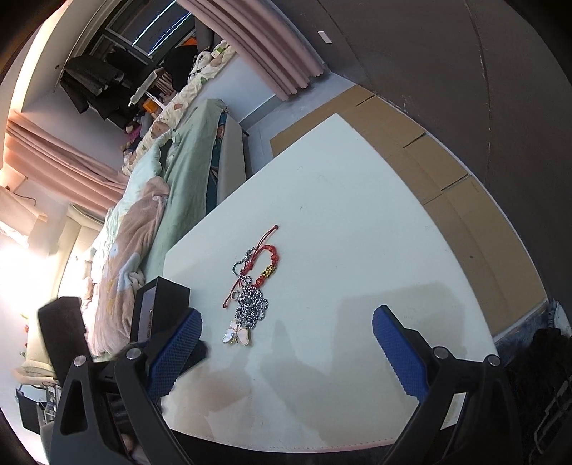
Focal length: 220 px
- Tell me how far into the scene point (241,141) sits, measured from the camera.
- It's 132.2 cm away.
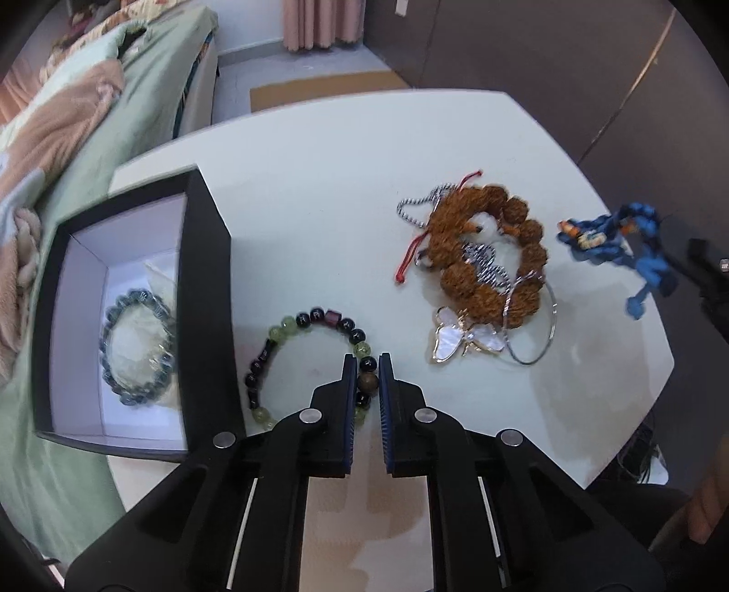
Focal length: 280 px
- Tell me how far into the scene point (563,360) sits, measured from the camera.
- It's 13.9 cm away.
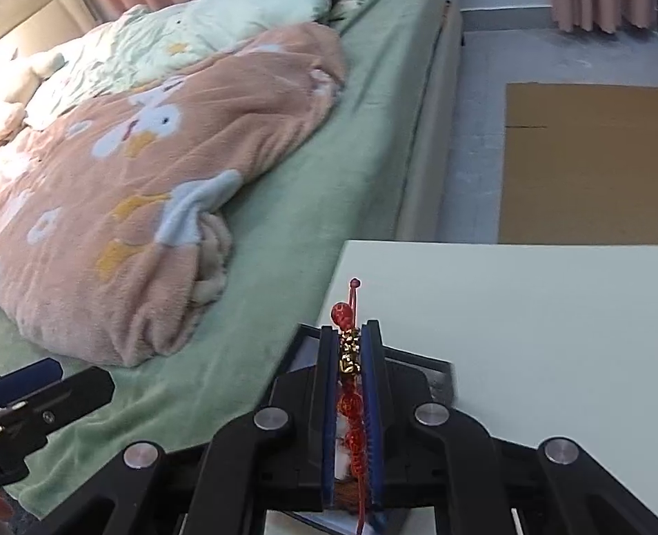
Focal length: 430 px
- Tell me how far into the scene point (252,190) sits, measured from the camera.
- It's 50.3 cm away.
